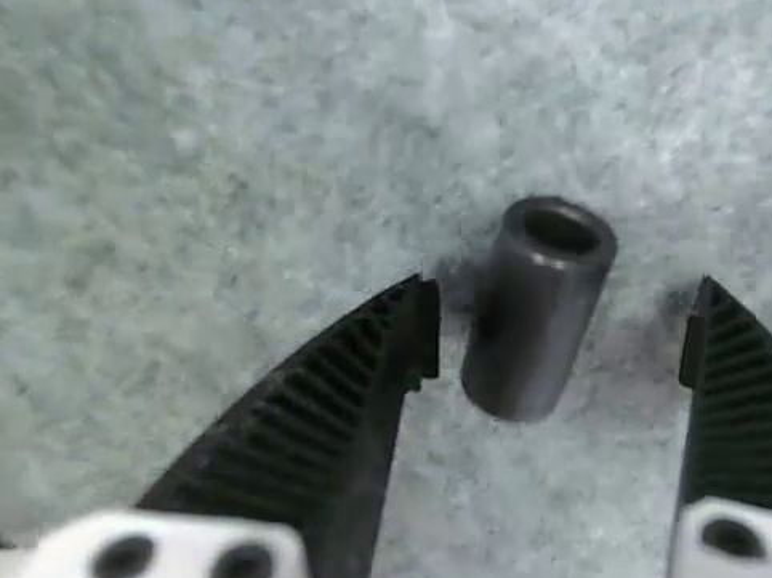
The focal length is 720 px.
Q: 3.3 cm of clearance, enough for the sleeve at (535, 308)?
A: Yes.
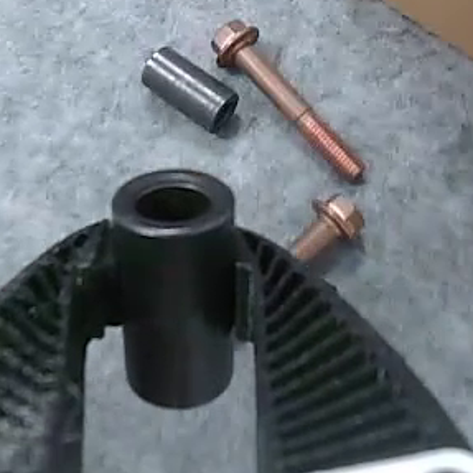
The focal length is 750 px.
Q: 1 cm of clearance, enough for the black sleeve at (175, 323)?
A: No.
